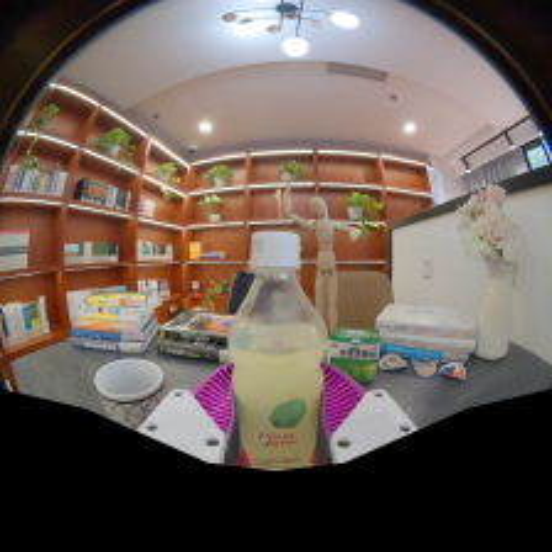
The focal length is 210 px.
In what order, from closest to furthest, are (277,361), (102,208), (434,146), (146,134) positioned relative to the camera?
(277,361), (102,208), (146,134), (434,146)

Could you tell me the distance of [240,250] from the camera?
2.55 m

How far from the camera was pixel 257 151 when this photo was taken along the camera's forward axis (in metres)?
2.24

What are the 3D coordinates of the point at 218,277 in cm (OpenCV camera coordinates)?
(-73.8, 3.0, 261.6)

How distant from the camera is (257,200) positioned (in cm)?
246.1

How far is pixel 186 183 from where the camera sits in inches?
94.00

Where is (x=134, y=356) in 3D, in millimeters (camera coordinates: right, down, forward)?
(-309, 175, 363)

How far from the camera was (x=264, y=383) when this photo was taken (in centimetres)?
9.5

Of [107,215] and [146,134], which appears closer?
[107,215]

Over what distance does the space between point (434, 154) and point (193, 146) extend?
3.19 m

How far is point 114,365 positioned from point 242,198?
2548 millimetres

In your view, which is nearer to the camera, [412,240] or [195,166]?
[412,240]

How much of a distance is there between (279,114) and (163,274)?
87.70 inches

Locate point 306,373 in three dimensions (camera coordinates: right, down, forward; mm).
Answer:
(14, 48, 97)

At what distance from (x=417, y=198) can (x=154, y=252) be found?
322.5 cm

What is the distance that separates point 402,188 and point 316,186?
1.09 m

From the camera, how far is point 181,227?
7.802 ft

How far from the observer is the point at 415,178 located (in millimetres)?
2198

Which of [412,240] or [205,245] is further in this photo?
[205,245]

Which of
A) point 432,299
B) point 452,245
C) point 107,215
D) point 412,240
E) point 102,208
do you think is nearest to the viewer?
point 452,245

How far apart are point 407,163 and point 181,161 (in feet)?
9.43

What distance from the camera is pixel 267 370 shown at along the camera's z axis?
95mm

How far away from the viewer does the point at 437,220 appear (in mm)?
710
